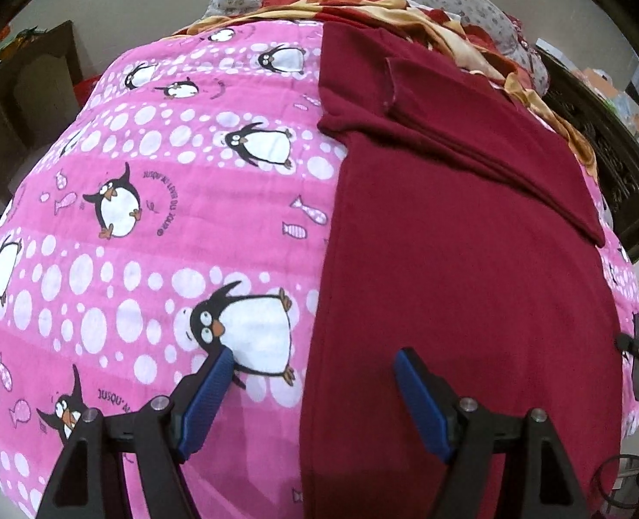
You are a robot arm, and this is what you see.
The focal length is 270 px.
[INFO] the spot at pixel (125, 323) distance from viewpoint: 10.4 centimetres
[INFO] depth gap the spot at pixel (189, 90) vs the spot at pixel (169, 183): 4.2 centimetres
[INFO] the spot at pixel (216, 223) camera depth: 14.1 centimetres
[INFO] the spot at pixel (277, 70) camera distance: 22.2 centimetres
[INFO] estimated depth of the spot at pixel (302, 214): 15.5 centimetres
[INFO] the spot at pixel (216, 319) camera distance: 11.8 centimetres
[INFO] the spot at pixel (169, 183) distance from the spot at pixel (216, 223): 4.8 centimetres
